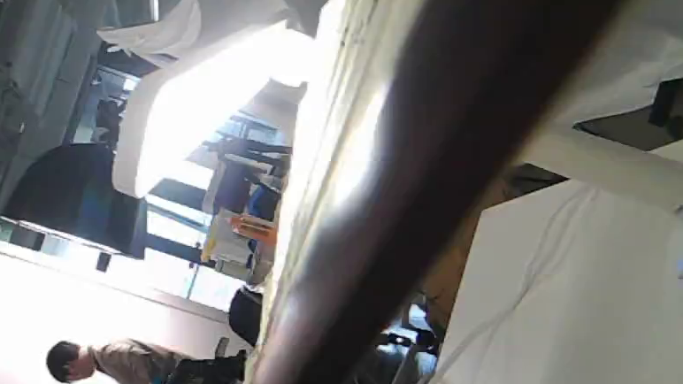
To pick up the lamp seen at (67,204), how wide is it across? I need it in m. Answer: Roughly 0.63 metres
